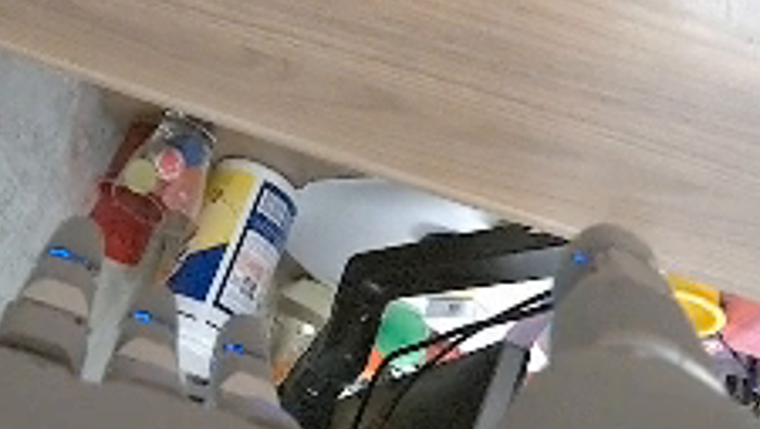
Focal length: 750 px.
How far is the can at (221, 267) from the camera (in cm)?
78.2
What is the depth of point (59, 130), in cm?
78.1
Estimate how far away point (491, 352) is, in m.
0.67
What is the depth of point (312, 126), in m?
0.48
